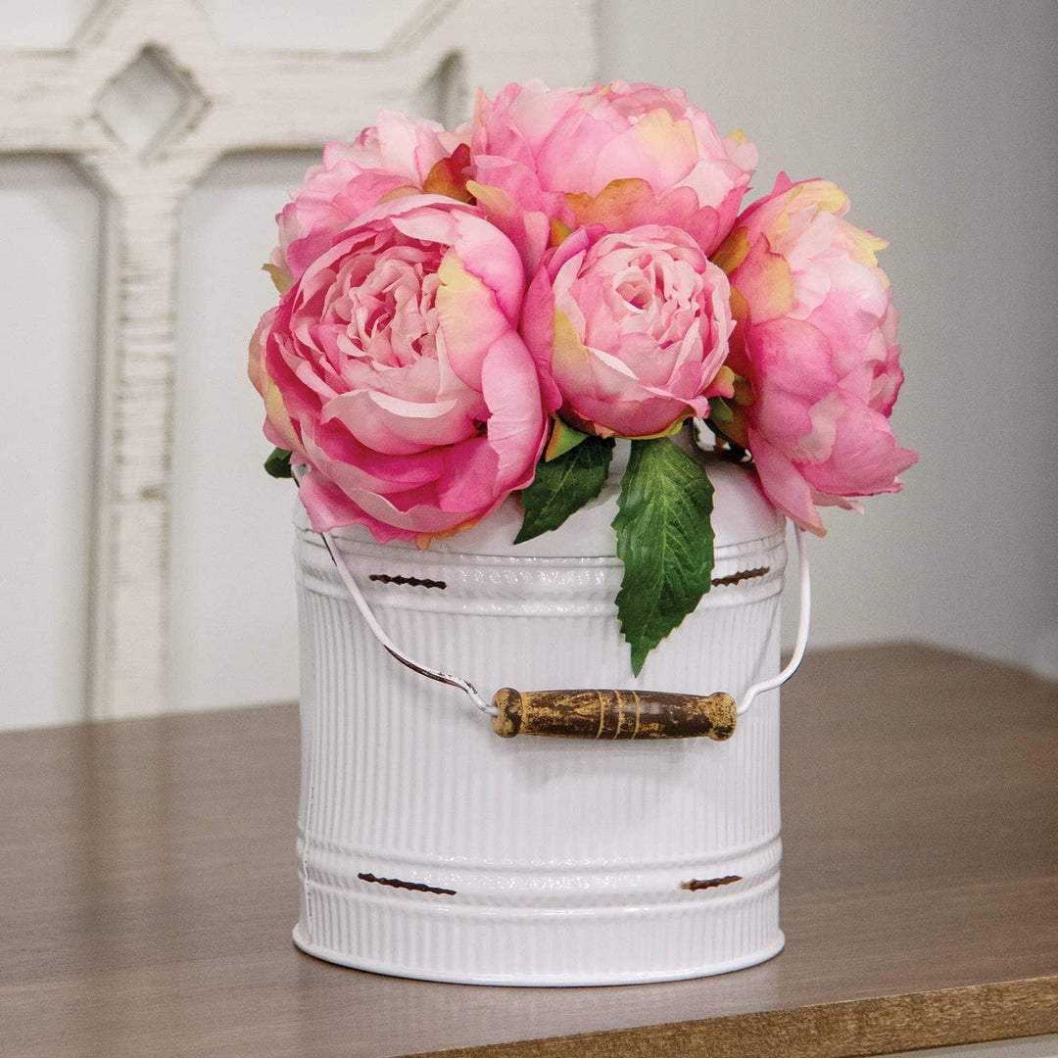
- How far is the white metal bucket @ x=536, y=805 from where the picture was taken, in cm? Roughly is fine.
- roughly 85 centimetres
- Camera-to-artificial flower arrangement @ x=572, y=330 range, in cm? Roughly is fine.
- roughly 78 centimetres
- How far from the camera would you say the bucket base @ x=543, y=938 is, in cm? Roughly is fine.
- roughly 85 centimetres
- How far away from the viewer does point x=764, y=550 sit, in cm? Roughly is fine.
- roughly 87 centimetres
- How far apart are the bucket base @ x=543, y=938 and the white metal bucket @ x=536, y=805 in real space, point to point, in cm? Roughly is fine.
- roughly 5 centimetres
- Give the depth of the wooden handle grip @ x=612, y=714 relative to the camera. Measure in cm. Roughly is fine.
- roughly 82 centimetres
